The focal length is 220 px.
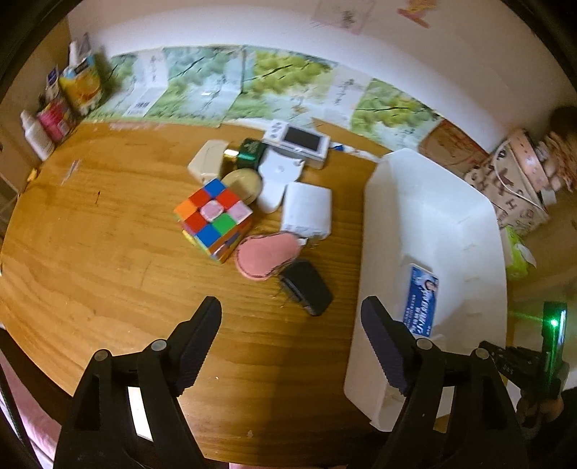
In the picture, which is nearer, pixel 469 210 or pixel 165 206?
pixel 165 206

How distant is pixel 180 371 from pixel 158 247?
20.5 cm

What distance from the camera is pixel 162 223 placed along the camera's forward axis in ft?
0.775

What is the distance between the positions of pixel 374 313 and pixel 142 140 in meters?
0.377

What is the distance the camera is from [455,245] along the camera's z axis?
0.317 metres

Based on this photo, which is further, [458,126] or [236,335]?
[458,126]

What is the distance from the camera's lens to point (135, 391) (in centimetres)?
16.3

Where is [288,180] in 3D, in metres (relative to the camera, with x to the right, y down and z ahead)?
(-0.001, -0.075, 0.267)

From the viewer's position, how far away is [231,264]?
0.783 feet

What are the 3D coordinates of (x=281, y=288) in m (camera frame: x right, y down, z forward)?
(-0.009, 0.052, 0.241)

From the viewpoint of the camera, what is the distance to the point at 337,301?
24.8 centimetres

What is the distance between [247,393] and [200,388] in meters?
0.051

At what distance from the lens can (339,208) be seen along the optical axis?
292mm

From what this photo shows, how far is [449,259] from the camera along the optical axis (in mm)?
304

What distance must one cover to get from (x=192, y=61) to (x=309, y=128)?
9.97 inches

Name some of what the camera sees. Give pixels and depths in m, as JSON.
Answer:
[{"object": "colour cube", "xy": [213, 216], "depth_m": 0.194}, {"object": "black charger", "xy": [307, 286], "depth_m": 0.222}, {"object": "pink pouch", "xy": [267, 254], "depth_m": 0.233}, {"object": "white box", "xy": [307, 209], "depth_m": 0.246}, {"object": "white bin", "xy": [432, 224], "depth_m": 0.320}]

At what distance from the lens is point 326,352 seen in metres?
0.225

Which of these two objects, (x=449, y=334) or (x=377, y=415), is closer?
(x=377, y=415)
